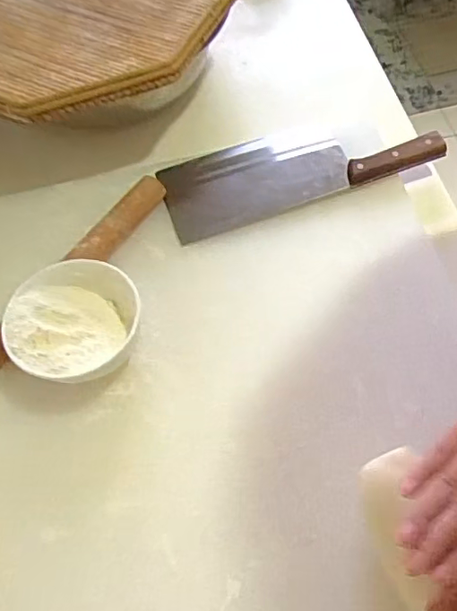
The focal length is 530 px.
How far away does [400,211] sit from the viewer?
579 mm

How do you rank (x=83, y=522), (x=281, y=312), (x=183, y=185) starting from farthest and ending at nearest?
(x=183, y=185)
(x=281, y=312)
(x=83, y=522)

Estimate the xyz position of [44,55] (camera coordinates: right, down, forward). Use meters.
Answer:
(-0.180, -0.254, 0.605)

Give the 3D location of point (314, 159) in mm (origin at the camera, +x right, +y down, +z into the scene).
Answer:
(101, -165, 604)

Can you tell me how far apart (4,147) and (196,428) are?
486 millimetres

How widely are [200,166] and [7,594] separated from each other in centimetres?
44.5

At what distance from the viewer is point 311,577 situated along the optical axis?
42.9cm

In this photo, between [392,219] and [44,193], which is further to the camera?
[44,193]

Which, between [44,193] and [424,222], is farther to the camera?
[44,193]

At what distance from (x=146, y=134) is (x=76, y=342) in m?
0.364

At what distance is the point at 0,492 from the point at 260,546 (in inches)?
9.09

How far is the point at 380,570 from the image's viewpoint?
0.422m

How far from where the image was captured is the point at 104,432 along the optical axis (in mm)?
510

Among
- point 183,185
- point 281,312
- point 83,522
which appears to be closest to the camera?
point 83,522

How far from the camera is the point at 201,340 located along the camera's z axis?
1.766 ft

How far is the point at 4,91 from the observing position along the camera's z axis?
0.579m

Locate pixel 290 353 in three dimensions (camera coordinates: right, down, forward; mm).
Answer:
(64, 47, 521)

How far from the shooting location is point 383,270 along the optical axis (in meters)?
0.545

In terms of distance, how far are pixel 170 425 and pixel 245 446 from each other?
72 mm

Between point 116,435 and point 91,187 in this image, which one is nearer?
point 116,435

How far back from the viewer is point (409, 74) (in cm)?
172.3

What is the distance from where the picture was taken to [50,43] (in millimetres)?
611

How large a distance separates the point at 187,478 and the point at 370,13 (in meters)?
1.877
